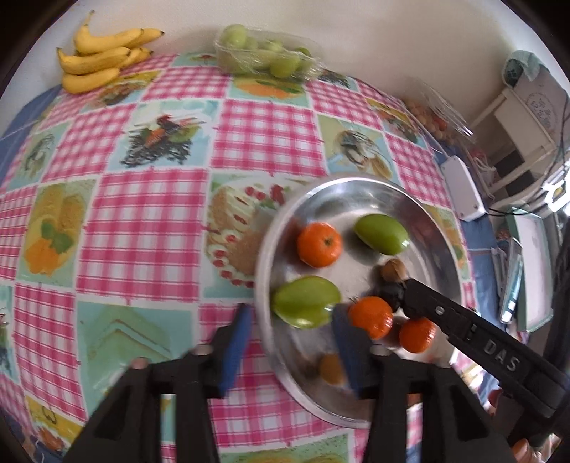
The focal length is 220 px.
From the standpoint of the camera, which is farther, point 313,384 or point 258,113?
point 258,113

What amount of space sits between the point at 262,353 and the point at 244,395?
0.124ft

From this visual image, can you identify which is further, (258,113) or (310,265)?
(258,113)

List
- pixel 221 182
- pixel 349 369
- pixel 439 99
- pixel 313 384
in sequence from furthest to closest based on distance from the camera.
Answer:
pixel 439 99
pixel 221 182
pixel 313 384
pixel 349 369

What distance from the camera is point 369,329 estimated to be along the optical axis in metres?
0.154

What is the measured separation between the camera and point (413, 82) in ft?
1.115

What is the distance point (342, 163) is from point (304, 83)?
0.612 ft

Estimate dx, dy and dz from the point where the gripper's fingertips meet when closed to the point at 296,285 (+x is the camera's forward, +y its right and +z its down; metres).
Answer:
(0.014, 0.005, -0.012)

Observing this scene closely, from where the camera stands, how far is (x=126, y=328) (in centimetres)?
12.9

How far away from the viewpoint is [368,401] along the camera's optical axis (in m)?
0.151

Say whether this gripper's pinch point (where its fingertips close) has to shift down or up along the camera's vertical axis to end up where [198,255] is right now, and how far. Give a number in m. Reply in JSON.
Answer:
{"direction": "up", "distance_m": 0.031}

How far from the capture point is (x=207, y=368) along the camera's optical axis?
68mm

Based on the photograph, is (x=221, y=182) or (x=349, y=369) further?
(x=221, y=182)

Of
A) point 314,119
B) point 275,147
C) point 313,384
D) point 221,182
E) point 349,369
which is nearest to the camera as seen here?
point 349,369

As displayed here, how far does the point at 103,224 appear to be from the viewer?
0.480 ft

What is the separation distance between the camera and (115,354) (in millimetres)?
118

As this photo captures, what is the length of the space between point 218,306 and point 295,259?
73 mm

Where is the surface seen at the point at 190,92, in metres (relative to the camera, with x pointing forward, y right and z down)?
(0.218, -0.135, -0.217)

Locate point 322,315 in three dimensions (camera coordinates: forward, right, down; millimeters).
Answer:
(145, 23, 44)

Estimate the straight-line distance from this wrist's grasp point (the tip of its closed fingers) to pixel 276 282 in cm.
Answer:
3.0

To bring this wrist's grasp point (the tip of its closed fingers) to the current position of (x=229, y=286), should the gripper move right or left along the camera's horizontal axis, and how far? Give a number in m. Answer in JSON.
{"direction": "left", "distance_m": 0.046}

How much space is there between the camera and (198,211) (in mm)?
176

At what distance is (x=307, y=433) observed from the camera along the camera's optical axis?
0.452 ft

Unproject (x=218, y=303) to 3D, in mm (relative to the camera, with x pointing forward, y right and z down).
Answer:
(158, -54, 41)

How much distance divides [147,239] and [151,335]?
7.9 cm

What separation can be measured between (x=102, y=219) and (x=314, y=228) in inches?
7.66

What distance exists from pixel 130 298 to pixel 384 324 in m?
0.203
